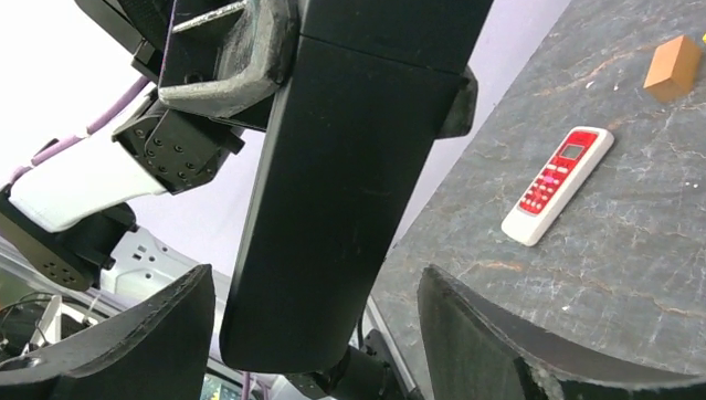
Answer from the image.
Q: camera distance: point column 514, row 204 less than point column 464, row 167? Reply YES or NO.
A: YES.
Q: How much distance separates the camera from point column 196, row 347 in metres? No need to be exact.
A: 0.12m.
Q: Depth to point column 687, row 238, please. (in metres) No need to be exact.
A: 0.35m.
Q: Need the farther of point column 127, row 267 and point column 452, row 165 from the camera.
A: Point column 452, row 165.
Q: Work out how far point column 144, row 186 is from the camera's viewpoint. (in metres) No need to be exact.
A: 0.33m.
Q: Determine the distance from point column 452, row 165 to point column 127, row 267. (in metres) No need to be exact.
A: 0.55m.
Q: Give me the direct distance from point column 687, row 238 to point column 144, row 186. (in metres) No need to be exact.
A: 0.39m.
